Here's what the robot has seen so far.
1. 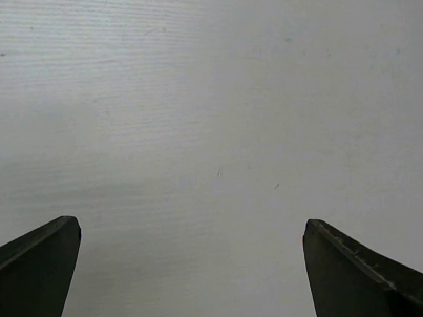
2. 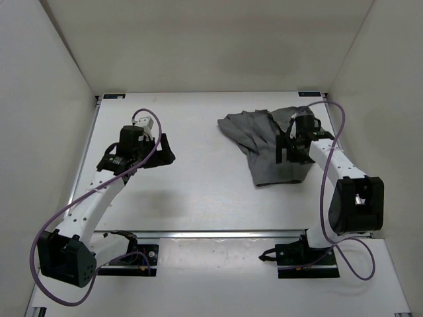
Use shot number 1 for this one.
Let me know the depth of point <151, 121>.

It's about 30.1 centimetres away.

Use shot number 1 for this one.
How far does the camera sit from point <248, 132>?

Looks like 32.9 centimetres.

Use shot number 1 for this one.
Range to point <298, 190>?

Roughly 34.9 centimetres from the viewpoint.

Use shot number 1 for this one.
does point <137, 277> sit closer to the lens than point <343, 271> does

No.

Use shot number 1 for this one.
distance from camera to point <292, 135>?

It's roughly 34.3 centimetres from the lens.

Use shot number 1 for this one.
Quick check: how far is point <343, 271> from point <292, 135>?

About 24.5 centimetres, straight-line.

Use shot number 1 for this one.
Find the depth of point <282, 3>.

Maybe 33.2 centimetres.

